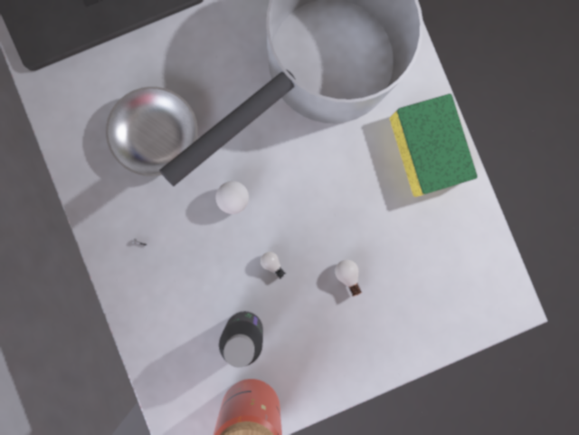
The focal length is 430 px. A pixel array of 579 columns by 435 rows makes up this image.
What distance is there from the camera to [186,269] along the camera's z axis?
53.8 cm

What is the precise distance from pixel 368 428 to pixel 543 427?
54.0cm

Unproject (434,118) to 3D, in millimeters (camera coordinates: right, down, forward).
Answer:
(176, -120, 525)

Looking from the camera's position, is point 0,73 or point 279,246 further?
point 0,73

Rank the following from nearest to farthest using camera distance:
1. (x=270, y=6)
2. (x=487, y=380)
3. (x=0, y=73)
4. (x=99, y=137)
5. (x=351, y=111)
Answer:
(x=270, y=6), (x=351, y=111), (x=99, y=137), (x=0, y=73), (x=487, y=380)

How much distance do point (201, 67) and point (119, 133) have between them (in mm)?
132

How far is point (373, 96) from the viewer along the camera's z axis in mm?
464

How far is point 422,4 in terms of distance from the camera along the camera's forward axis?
1.371 metres

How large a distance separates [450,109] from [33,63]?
0.510 m

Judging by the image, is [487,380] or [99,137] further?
[487,380]

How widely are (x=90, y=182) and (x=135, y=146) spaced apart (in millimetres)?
72

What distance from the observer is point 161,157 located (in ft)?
1.770

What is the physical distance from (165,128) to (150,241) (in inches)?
5.60

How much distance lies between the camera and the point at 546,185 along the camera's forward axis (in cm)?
136.4

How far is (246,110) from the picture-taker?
1.460ft

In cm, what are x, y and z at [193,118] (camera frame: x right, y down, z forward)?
(-11.6, -12.0, 52.4)

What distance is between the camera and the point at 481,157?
135.7 cm

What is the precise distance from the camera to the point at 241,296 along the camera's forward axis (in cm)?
54.0

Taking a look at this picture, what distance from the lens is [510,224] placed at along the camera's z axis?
135.2 centimetres

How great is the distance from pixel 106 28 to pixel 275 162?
0.265 metres

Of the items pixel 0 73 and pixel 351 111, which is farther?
pixel 0 73

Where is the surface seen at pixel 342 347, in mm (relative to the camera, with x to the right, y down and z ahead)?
(66, 163, 544)

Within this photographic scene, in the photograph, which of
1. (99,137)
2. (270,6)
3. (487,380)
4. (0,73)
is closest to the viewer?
(270,6)
